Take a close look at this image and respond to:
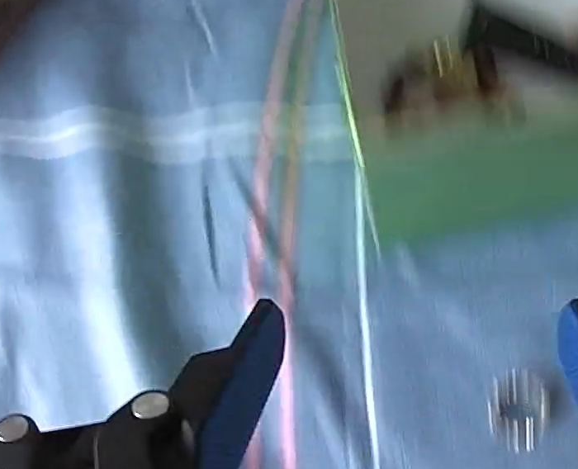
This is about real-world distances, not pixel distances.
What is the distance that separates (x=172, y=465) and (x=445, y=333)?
0.427 ft

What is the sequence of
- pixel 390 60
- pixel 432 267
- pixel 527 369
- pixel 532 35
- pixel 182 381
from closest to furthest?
pixel 182 381 < pixel 527 369 < pixel 432 267 < pixel 532 35 < pixel 390 60

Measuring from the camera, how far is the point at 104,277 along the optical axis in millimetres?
228

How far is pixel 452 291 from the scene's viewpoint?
0.19m

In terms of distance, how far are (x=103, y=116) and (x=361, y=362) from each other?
204 mm

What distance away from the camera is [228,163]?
0.808 feet

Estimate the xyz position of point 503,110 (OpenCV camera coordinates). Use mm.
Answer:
(99, -58, 217)

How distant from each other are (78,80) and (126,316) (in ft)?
0.60

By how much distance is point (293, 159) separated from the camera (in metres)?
0.24

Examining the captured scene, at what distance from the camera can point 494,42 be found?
0.22 meters

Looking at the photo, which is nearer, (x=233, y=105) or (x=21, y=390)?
(x=21, y=390)

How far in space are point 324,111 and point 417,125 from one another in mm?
50

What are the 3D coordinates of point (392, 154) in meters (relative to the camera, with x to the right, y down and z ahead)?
(0.030, -0.023, 0.144)

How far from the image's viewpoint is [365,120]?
0.23m

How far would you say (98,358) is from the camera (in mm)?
211

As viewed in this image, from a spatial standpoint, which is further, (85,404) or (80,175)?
(80,175)

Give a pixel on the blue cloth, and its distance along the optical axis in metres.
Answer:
[89, 230], 0.245 metres

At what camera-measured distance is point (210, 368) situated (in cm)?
9.4
